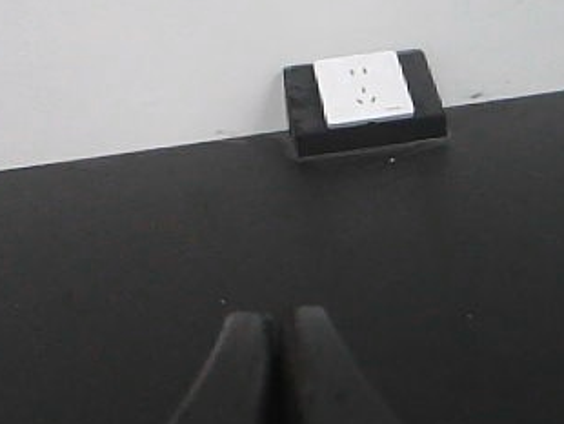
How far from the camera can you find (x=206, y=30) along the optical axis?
88.9cm

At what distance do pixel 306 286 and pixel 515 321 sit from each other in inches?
5.69

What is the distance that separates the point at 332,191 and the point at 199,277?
16.8cm

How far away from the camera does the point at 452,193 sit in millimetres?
737

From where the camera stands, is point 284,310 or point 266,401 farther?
point 284,310

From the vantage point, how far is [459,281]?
1.981 feet

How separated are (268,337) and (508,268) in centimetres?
52.1

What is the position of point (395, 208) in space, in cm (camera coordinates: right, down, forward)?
(9.1, -0.3, 72.4)

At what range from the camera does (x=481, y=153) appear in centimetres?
81.1

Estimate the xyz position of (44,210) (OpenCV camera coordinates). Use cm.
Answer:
(-21.5, -0.2, 81.4)

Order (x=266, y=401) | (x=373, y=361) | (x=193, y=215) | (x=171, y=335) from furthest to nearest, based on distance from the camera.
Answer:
(x=193, y=215) > (x=171, y=335) > (x=373, y=361) > (x=266, y=401)

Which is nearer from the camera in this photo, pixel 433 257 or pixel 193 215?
pixel 433 257

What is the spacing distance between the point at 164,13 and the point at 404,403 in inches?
20.49

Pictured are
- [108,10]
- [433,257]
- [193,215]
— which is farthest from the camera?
[108,10]

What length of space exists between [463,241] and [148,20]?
40.4 cm

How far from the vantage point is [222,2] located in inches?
34.63

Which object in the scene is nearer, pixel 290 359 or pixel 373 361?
pixel 290 359

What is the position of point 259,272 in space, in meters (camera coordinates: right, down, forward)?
(-0.017, 0.043, 0.654)

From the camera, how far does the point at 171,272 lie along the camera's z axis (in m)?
0.670

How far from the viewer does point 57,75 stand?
89.2cm

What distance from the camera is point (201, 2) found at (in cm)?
87.7

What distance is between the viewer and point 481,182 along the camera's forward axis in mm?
750

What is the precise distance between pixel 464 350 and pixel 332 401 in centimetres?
44.9
